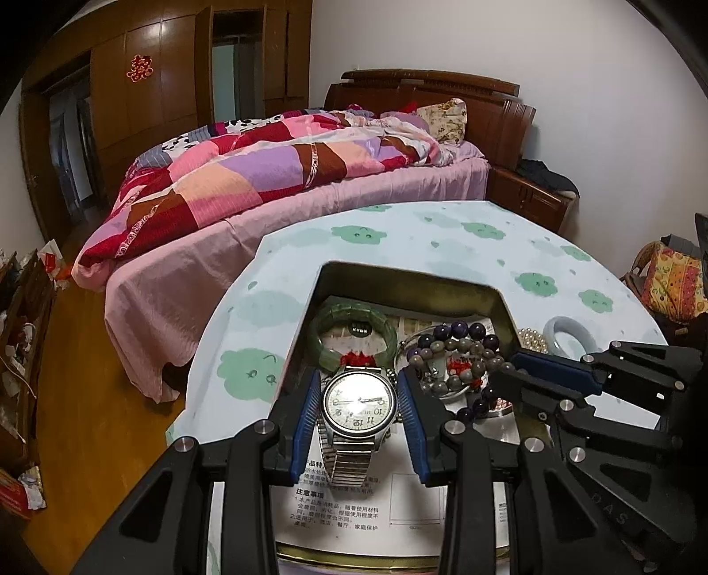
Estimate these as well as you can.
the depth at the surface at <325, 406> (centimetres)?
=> 11.1 centimetres.
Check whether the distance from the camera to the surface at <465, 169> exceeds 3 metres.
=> No.
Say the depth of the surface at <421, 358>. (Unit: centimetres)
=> 17.9 centimetres.
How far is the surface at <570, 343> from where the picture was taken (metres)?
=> 0.218 metres.
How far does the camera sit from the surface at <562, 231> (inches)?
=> 50.8 inches.
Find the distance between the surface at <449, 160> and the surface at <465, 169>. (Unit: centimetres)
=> 10.3 centimetres.
